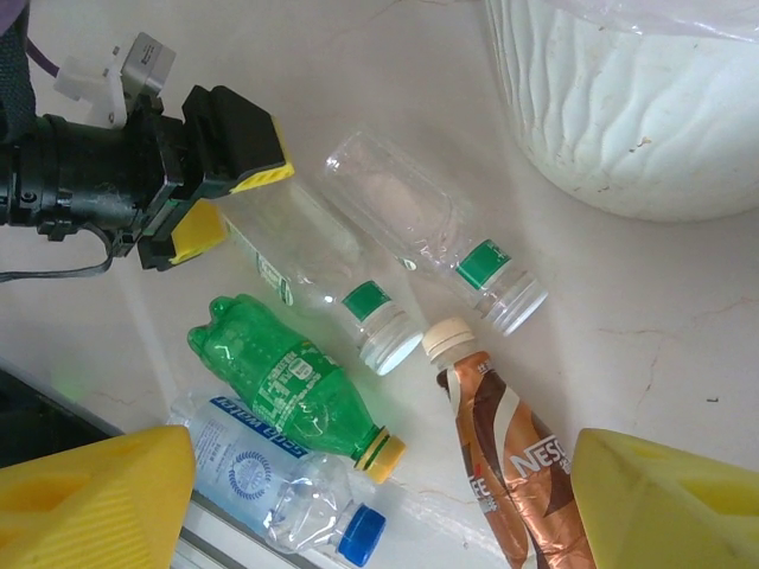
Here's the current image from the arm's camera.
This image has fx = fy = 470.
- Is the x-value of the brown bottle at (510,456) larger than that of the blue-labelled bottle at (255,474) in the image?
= yes
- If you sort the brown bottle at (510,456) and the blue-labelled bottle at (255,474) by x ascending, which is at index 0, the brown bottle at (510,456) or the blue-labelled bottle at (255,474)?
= the blue-labelled bottle
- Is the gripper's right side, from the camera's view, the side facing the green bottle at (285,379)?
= no
